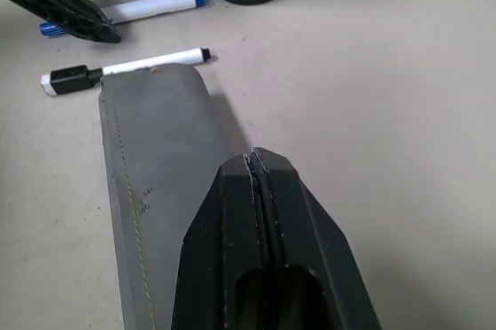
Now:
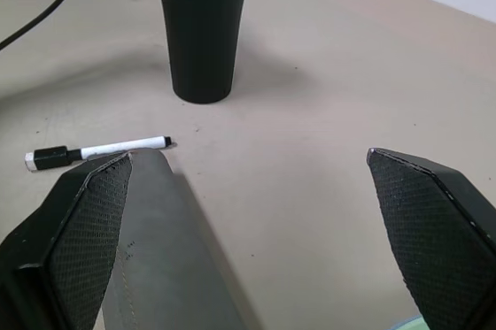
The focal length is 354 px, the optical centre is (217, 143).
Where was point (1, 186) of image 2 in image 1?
[19, 114]
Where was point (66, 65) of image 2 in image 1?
out of view
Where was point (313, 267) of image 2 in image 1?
[394, 220]
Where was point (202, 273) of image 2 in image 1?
hidden
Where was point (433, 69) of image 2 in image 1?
out of view
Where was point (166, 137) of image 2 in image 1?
[204, 49]
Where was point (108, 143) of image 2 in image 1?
[136, 60]
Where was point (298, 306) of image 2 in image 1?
[370, 272]
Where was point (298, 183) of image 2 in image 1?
[376, 105]
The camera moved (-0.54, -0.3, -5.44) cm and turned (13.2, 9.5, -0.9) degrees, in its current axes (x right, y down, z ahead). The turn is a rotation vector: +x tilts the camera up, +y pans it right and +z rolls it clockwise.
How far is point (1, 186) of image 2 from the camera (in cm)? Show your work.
Same point in image 1: (19, 114)
Lens distortion: small
With the camera's turn undone = (19, 114) rotated by (-13.2, -9.5, 0.9) degrees = (-69, 194)
Disparity in x = -69 - 1 = -70 px
Pixels from centre = -69 - 217 = -286 px
Depth = (focal length * move right - pixels from centre * move ahead) / disparity = (354 * (-0.54) - (-286) * (-5.44)) / (-70) = (-191.16 - 1555.84) / (-70) = -1747 / (-70) = 25.0 cm
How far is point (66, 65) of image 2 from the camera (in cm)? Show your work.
Same point in image 1: out of view, so can't triangulate
Depth by eye ~ 39.6 cm
